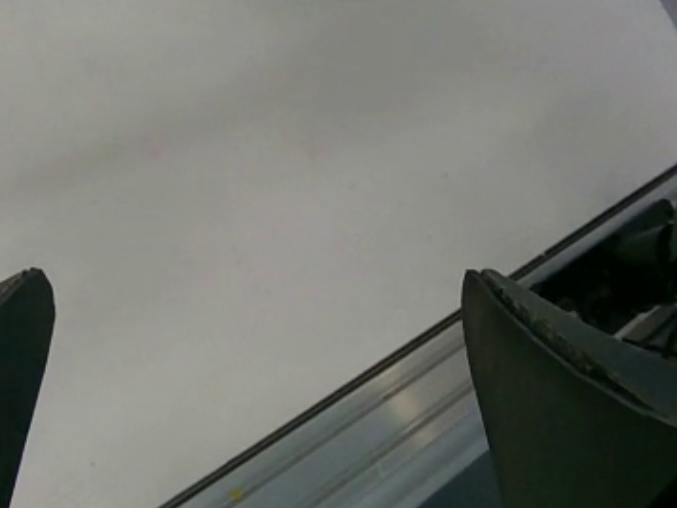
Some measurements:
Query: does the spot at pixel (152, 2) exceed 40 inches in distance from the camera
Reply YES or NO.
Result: NO
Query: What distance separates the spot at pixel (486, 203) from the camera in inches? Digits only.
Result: 24.1
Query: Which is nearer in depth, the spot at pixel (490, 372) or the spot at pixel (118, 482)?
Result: spot at pixel (490, 372)
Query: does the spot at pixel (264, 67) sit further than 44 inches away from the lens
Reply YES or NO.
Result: NO
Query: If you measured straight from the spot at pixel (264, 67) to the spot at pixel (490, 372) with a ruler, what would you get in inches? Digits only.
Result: 17.3
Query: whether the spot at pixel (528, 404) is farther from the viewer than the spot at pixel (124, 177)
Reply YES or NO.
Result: NO
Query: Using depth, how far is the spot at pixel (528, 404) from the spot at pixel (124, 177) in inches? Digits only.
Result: 15.7
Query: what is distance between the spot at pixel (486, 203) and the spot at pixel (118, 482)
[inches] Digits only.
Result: 13.8
